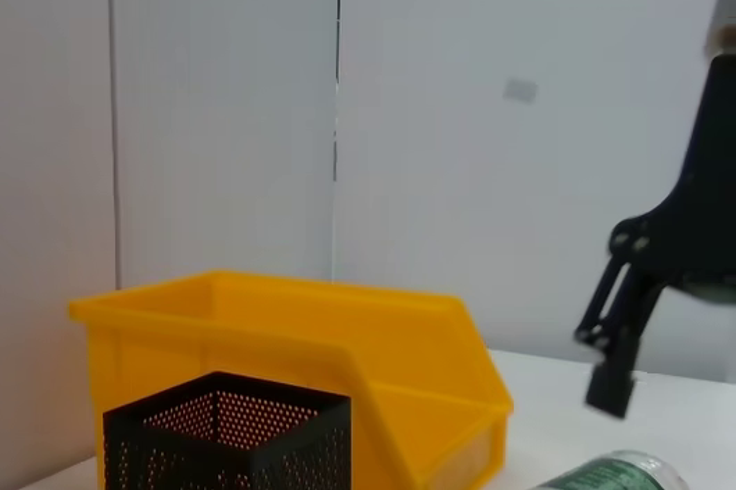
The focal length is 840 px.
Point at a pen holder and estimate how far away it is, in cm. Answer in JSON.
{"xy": [228, 469], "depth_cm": 29.0}
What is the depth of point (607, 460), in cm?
41.6
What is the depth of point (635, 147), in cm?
78.8
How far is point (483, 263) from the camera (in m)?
0.869
